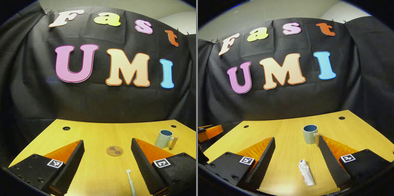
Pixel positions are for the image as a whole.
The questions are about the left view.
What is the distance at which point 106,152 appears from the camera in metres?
0.356

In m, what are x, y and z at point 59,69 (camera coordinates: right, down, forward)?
(-0.264, -0.218, 0.581)

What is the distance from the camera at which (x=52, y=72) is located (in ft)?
1.921

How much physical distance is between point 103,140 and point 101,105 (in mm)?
271

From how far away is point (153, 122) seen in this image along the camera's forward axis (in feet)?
2.198

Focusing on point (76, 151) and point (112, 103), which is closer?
point (76, 151)

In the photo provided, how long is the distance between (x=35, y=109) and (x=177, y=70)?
124.9 cm

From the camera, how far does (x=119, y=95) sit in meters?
0.632

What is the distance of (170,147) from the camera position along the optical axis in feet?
0.970

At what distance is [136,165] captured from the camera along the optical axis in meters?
0.255

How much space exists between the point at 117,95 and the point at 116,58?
28.9cm

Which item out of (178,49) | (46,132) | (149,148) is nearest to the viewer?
(149,148)

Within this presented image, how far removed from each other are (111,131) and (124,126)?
126mm

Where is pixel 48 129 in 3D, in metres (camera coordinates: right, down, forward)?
(-0.309, 0.216, 0.499)

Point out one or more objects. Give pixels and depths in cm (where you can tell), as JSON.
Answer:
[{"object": "tabletop", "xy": [97, 133], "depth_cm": 52.5}, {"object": "toothbrush", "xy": [131, 184]}, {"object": "cup", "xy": [165, 138], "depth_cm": 31.1}, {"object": "round coaster", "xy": [114, 151], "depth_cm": 36.2}]

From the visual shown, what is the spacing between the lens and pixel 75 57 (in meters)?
0.574

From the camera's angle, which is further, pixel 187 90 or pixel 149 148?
pixel 187 90

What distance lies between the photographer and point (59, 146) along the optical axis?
0.367m
